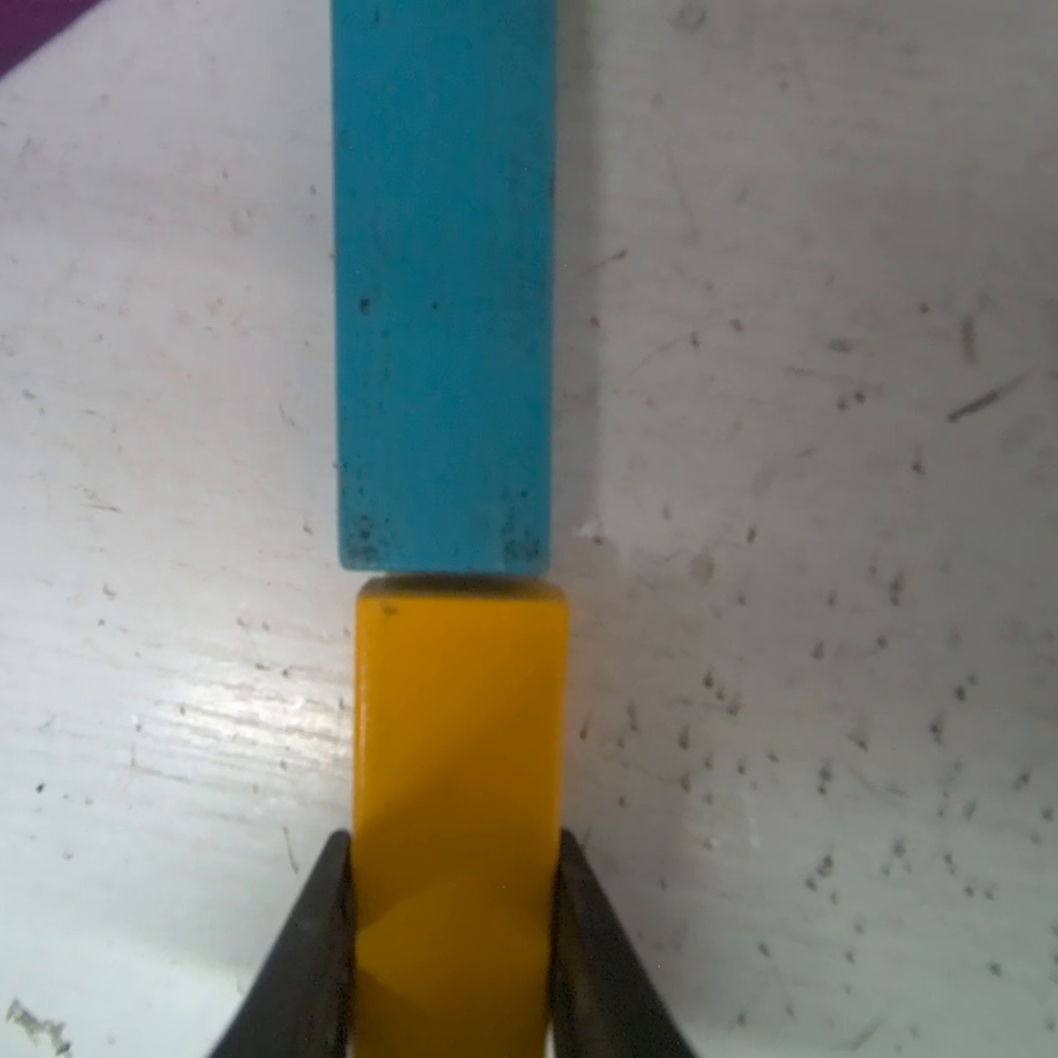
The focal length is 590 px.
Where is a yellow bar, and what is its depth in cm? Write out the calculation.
Location: (458, 644)
Endpoints: (354, 817), (558, 821)
Size in the image = √((558 − 354)² + (821 − 817)²) = 204 px
True size ≈ 2.8 cm
Distance from the camera = focal length × true size ÷ size in the image = 590 × 2.8 ÷ 204 = 8.1 cm
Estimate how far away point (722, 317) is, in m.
0.089
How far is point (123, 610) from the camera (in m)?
0.102
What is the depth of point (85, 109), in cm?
9.6
